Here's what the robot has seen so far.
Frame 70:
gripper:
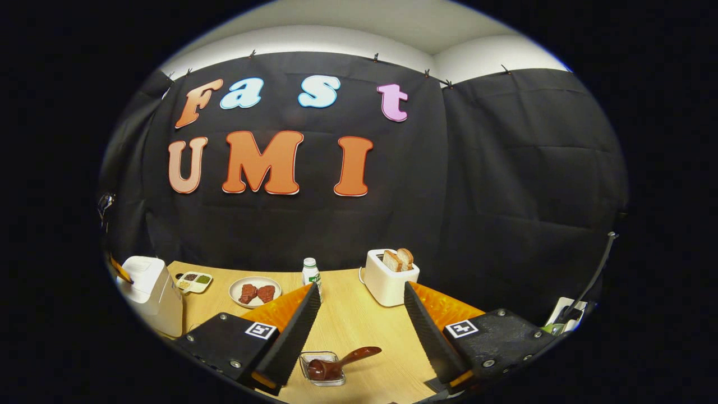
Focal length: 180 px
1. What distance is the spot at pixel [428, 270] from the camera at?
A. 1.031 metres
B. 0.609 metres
A
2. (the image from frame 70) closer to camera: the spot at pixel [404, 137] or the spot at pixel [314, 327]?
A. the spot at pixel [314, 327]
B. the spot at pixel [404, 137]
A
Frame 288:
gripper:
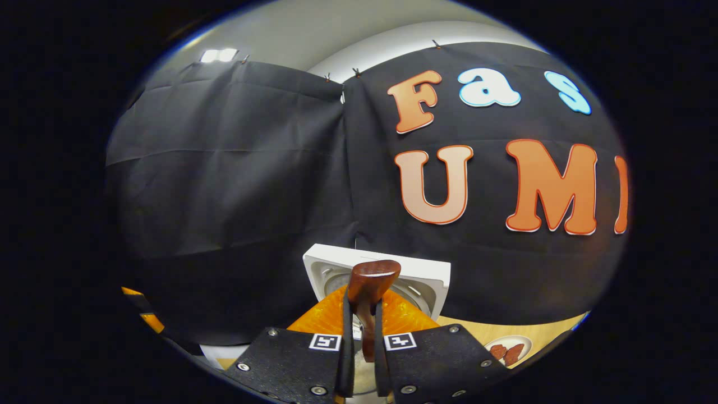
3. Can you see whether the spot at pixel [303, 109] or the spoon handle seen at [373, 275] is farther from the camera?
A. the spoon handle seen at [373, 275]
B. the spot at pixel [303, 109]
B
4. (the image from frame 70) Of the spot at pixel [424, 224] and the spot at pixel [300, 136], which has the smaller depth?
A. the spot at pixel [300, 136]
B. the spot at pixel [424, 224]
A
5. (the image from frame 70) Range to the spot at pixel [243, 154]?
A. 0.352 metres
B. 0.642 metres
B
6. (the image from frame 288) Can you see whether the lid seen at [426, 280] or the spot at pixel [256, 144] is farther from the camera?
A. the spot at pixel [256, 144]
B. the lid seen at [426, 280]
A
